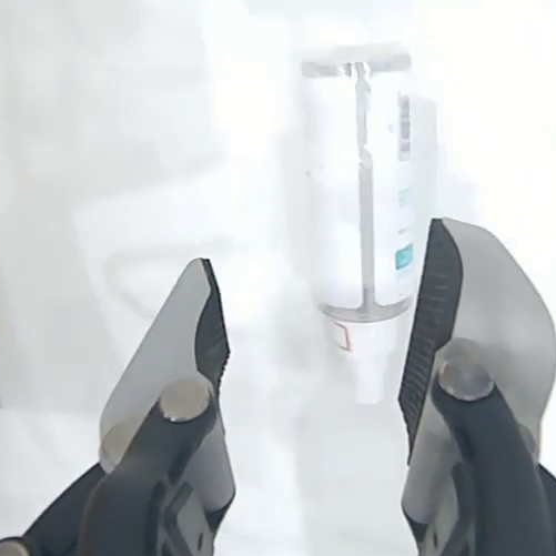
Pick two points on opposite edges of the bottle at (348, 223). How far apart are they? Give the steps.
Physical size ≈ 3.9 cm
Opposite edges: (310, 225), (415, 222)
Size in pixels = √((415 - 310)² + (225 - 222)²) = 105 px
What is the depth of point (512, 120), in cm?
20.7
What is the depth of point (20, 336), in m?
0.288
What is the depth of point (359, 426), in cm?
26.9
